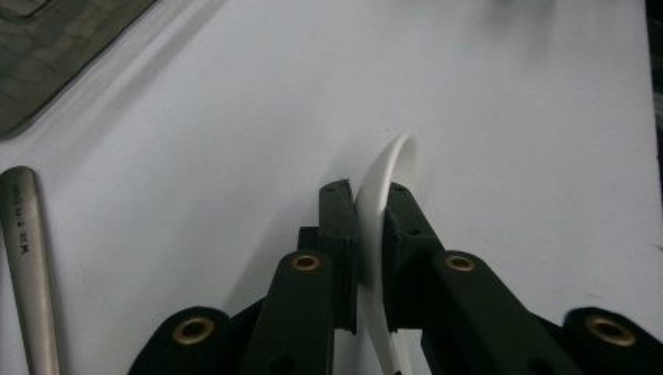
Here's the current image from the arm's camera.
In this photo, of the metal handle @ 25,259 and the white table @ 502,94, the one closer to the camera is the metal handle.
In camera coordinates, the surface at 104,331 has a depth of 113 mm.
The z-distance from the camera to the surface at 325,97 is 166 mm.
The distance of the white table @ 502,94 from the metal handle @ 25,259 is about 219 mm.
Along the optical axis, the surface at 487,111 is offset behind the surface at 618,276 by 33 mm.
